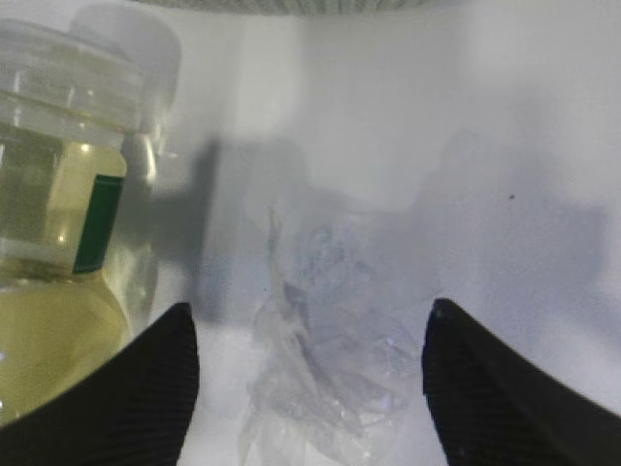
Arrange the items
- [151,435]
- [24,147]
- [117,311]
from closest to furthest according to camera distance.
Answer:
[151,435], [24,147], [117,311]

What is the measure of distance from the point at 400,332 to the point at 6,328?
4.37 inches

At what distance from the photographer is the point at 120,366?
8.6cm

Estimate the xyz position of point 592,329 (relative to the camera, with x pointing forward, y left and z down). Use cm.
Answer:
(15.2, -8.8, 3.6)

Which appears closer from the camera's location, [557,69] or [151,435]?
[151,435]

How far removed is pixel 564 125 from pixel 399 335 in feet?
0.278

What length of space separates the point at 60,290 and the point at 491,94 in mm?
138

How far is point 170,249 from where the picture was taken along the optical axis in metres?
0.164

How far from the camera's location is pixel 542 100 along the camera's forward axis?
151 millimetres

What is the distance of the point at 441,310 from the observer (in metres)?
0.110

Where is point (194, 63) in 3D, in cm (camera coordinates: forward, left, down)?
(16.1, 4.0, -5.1)

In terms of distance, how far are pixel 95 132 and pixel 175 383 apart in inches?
2.64

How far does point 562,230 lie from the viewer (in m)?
0.152

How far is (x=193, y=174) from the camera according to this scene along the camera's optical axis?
16.2 cm

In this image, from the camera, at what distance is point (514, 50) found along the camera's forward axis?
0.495 ft

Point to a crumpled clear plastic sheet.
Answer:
[325, 364]

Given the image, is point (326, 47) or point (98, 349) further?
point (326, 47)

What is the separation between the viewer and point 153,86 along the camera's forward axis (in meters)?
0.162
